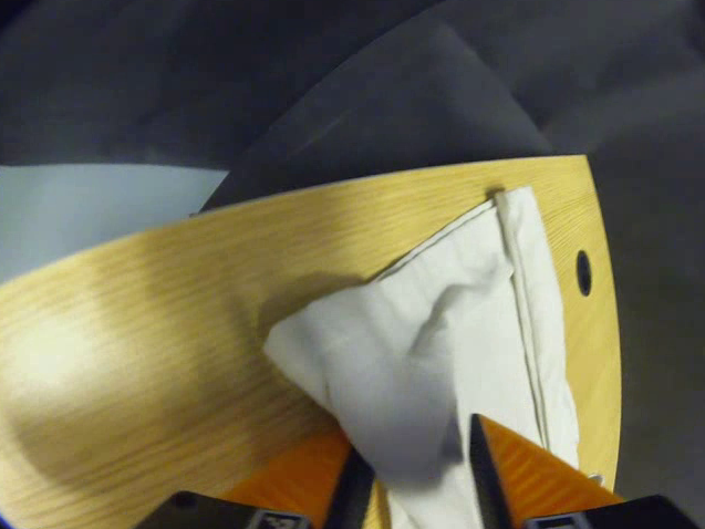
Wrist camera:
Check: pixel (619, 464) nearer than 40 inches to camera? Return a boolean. True
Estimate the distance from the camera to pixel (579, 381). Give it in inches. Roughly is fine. 12
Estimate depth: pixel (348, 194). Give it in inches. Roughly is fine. 6
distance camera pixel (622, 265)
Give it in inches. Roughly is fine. 15
